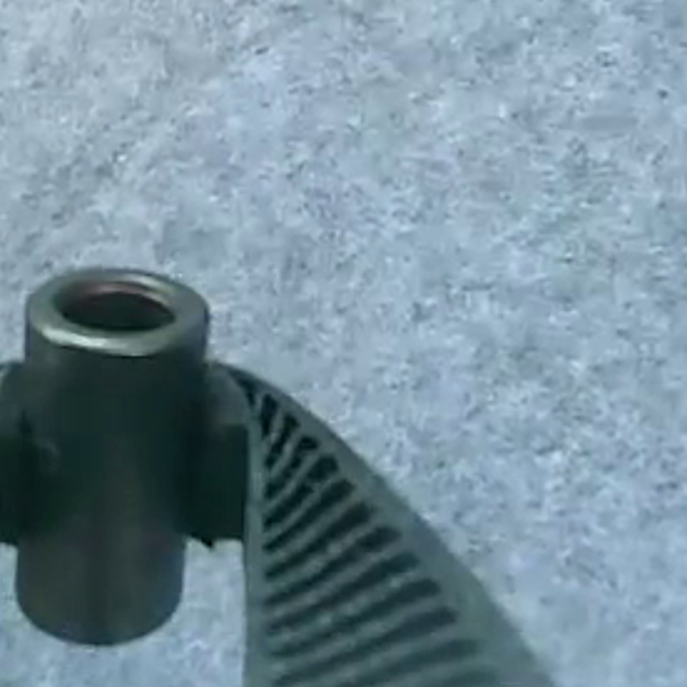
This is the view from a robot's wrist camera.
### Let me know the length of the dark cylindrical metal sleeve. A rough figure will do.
close to 39 millimeters

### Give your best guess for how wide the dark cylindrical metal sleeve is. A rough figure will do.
16 millimeters or so.

